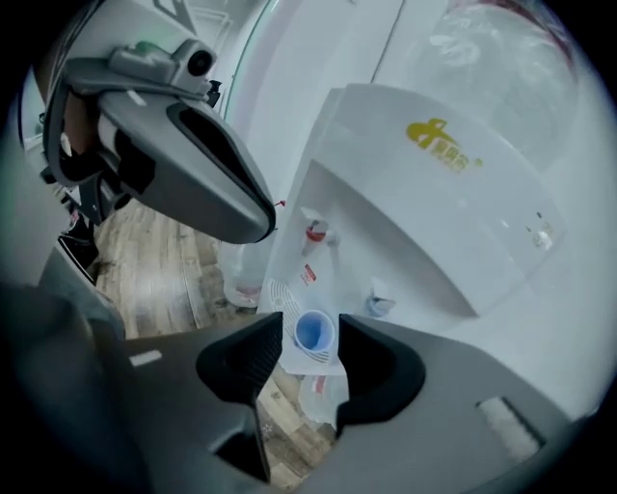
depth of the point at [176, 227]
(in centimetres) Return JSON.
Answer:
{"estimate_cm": 79.4}
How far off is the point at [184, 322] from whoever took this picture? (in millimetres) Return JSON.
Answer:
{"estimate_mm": 493}
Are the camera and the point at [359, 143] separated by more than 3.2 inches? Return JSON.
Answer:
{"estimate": true}
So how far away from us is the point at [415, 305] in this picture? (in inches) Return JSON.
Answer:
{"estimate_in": 5.2}
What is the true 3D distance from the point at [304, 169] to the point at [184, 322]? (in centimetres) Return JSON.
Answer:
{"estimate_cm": 79.4}
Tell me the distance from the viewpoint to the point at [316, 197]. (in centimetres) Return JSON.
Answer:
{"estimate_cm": 20.1}
